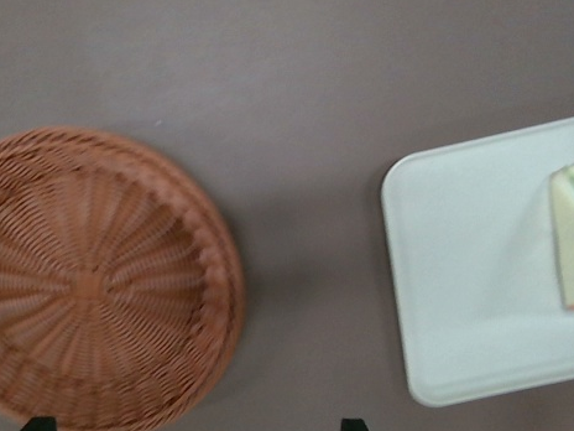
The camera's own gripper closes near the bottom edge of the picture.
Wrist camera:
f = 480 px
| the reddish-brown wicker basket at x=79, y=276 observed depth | 46.1 cm. |
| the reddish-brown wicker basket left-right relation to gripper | Left. |
